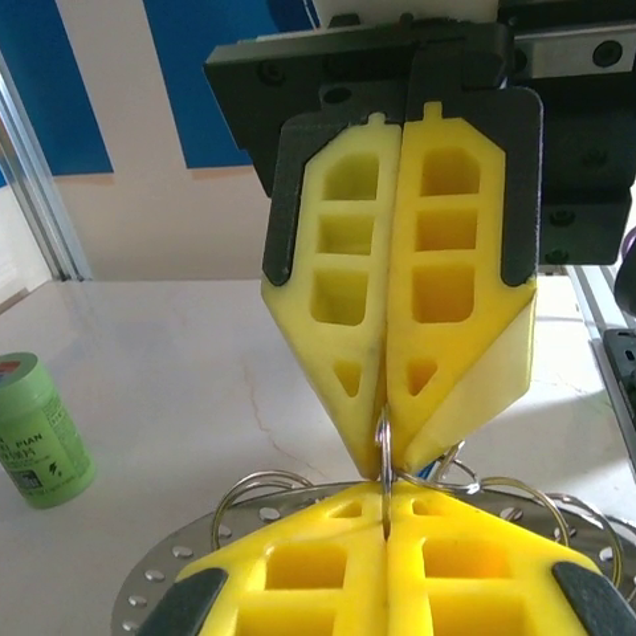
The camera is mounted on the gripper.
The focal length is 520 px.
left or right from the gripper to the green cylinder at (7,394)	Left.
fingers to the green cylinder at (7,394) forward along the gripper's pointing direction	0.207 metres.
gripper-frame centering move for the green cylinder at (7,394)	Left: 0.244 metres and down: 0.116 metres.
